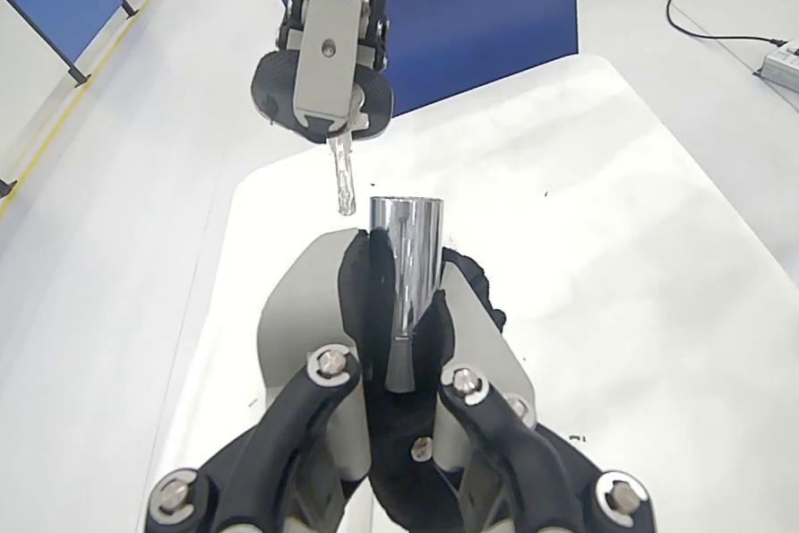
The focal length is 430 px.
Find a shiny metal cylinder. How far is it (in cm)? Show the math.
Location: (411, 223)
Opposite edges: (406, 197), (406, 392)
Size in pixels = 392 − 197 = 195 px
Actual size ≈ 4.7 cm
Depth = focal length × actual size ÷ size in pixels = 430 × 4.7 ÷ 195 = 10.4 cm
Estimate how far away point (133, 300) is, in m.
1.646
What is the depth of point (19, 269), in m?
2.108
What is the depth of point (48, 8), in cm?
334.4
